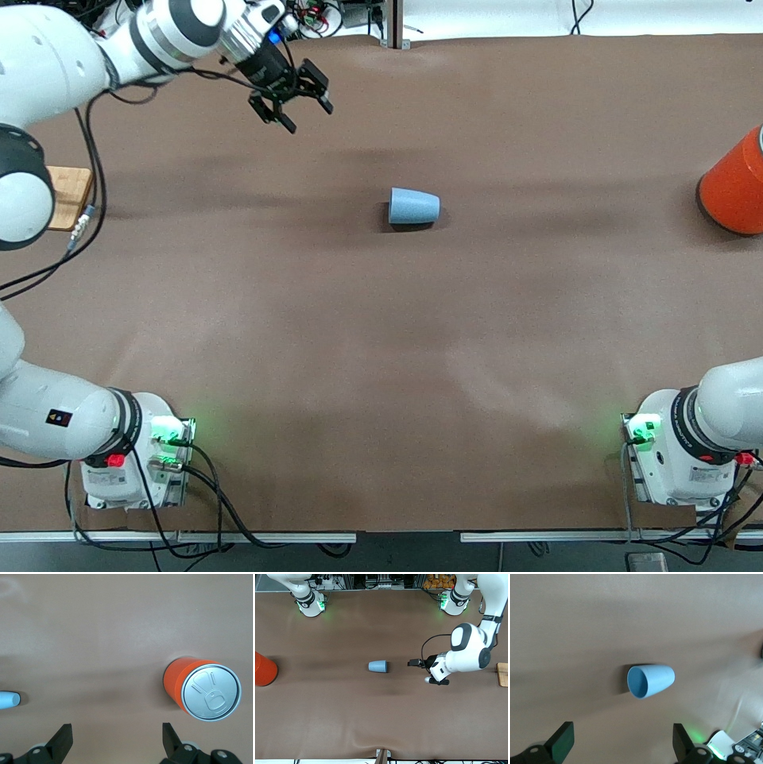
Using depth, how far is the cup located at (x=651, y=681) from point (x=711, y=630) (mm)? Tell me briefly. Answer: Just about 303 mm.
Going by depth from the camera, is point (x=745, y=635) the nearer one relative to the cup located at (x=651, y=681)? Return a boolean. Answer: false
Point (x=519, y=750) is less than 200 mm from camera, true? Return a boolean. Answer: false
Distance, point (x=720, y=707) to point (x=610, y=750) (mm)? Tell me briefly. Answer: Roughly 556 mm in a straight line.
Which of point (x=686, y=703) or point (x=720, y=707) is the shorter distance from the camera? Tell me briefly. Answer: Should be point (x=686, y=703).
Distance of point (x=745, y=635) relative to point (x=568, y=696) (mm)? Tell me briefly. Answer: roughly 676 mm
From this vantage point, how far off is point (x=711, y=630) (mm)? Answer in a sentence. Answer: That's 534 mm.
